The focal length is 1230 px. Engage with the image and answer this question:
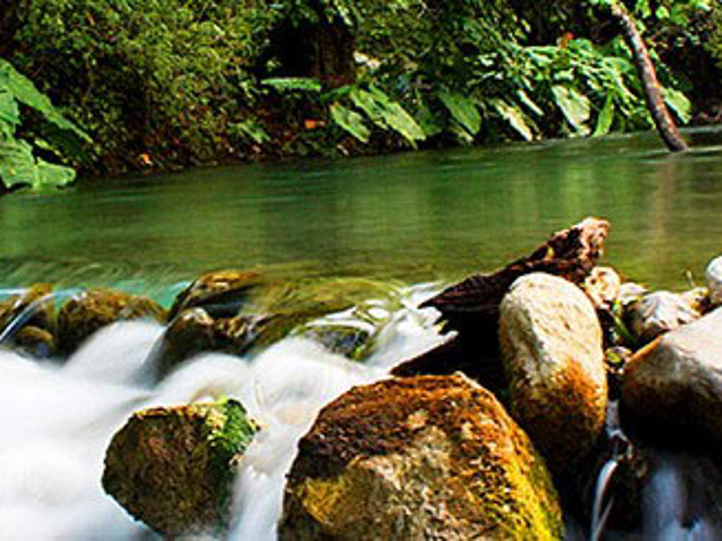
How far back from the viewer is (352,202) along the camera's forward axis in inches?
305

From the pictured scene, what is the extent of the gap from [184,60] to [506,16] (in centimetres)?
544

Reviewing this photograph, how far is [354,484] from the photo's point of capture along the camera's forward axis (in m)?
2.31

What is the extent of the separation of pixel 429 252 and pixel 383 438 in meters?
2.63

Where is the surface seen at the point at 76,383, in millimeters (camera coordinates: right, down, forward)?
(-857, 340, 3641)

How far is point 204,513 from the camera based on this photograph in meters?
2.70

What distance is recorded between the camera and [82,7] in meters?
11.3

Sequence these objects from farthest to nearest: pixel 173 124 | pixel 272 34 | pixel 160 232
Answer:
pixel 272 34 → pixel 173 124 → pixel 160 232

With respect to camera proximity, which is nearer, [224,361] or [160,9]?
[224,361]

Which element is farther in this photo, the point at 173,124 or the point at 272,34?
the point at 272,34

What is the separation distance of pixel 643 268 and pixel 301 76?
11.3m

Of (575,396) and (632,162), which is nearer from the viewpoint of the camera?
(575,396)

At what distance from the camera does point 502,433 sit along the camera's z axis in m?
2.35

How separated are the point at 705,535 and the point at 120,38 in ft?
31.8

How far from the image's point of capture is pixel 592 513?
2582 mm

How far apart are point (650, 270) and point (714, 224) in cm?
146

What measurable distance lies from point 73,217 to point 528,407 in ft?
17.2

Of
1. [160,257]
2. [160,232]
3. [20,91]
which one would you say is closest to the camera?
[160,257]

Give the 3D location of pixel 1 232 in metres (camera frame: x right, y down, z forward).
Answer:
(-1.95, -0.20, 6.50)

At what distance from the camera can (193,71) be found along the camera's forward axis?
12.1m

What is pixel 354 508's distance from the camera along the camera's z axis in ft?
7.52

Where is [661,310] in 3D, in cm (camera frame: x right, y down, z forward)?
(68, 9, 293)

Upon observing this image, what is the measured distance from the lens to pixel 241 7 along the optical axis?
506 inches
